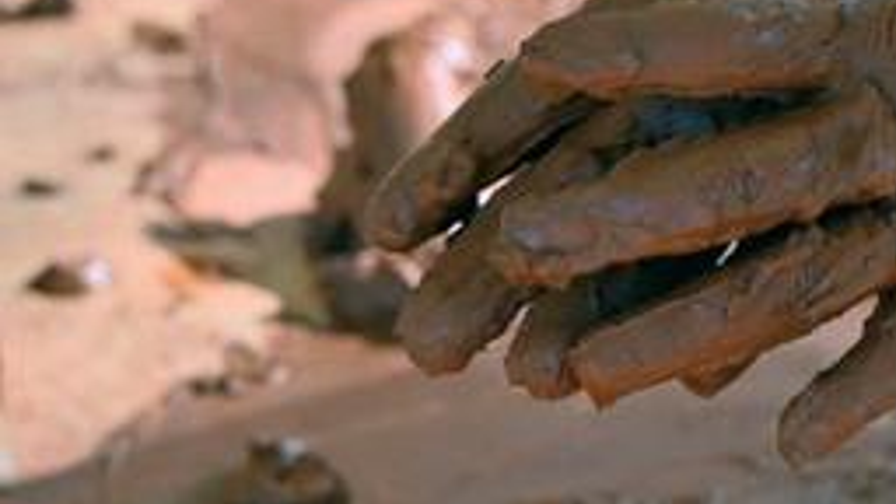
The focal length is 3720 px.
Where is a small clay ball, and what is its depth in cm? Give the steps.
Pixel: (285, 488)
Edges: (225, 495), (344, 488)
Apparent size = √((344 − 225)² + (495 − 488)²) = 119 px
Physical size ≈ 2.8 cm
Depth = focal length × physical size / apparent size = 3720 × 2.8 / 119 = 87.5 cm
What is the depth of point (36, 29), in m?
1.13
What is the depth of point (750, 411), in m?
0.92
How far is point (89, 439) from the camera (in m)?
0.92
